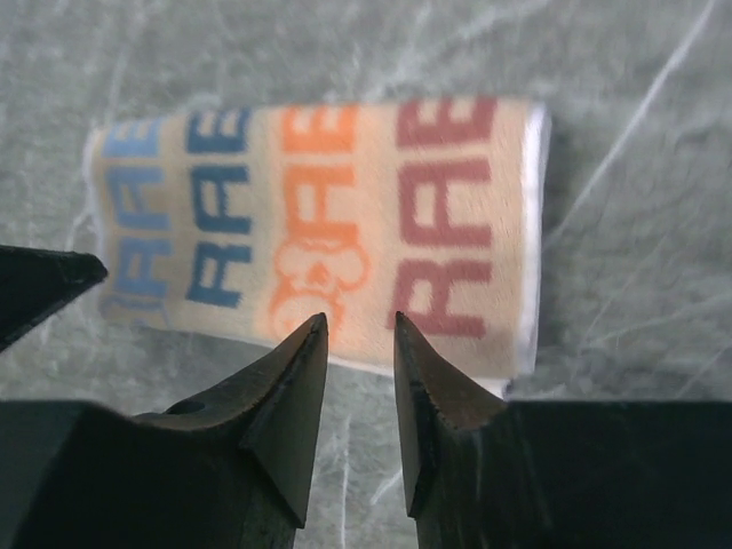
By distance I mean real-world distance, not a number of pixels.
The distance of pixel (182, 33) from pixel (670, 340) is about 30.5 centimeters.
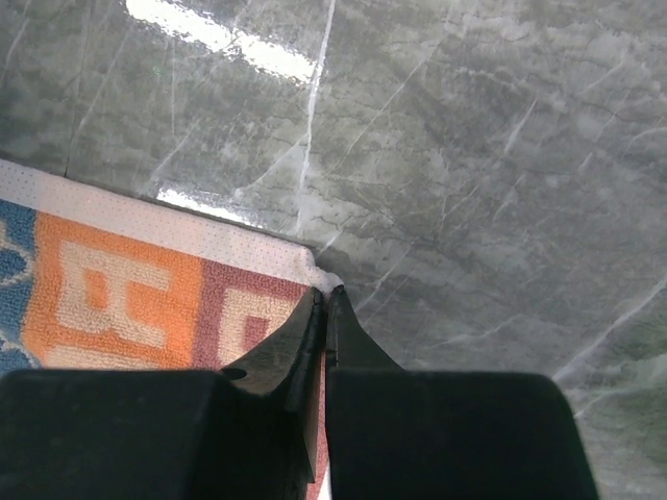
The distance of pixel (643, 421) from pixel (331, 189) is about 15.4 centimeters.
